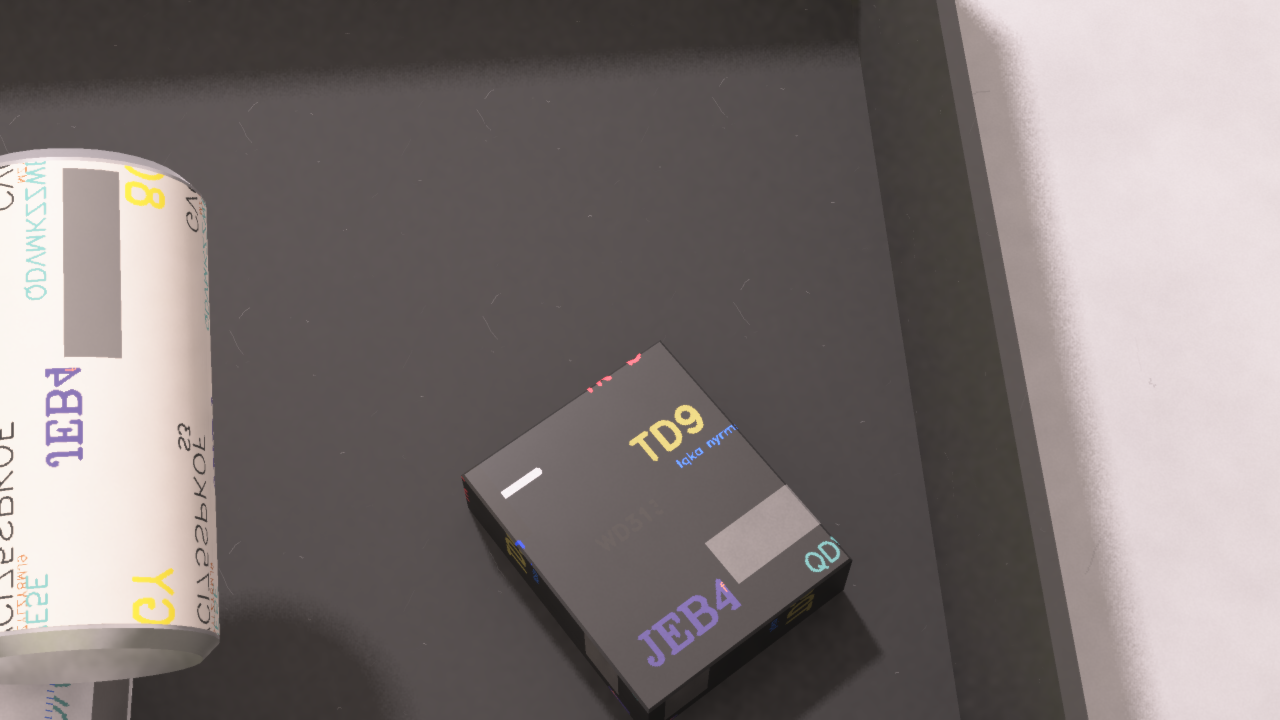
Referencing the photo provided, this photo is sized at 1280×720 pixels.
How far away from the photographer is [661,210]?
602 mm

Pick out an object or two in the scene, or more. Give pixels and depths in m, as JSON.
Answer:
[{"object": "box", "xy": [655, 534], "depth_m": 0.519}]

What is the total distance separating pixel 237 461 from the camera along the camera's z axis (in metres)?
0.559

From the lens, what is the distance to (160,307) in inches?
16.87

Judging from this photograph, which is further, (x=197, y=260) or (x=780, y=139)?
(x=780, y=139)

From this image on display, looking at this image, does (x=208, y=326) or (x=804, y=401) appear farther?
(x=804, y=401)

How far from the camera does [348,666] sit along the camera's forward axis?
0.529m

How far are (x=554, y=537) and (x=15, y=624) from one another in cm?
16.9

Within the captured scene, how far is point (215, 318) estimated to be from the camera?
583mm

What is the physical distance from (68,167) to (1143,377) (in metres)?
0.341

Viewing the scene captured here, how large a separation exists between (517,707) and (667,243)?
0.545 ft

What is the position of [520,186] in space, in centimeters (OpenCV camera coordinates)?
(-4.1, -5.9, 60.7)

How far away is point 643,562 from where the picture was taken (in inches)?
20.29

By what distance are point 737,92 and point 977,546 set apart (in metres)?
0.210

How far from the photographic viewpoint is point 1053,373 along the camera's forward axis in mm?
577

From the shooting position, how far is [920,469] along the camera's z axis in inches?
21.98

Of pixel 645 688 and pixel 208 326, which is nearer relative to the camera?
pixel 208 326

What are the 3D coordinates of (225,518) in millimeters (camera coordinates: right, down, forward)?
(-129, 49, 550)
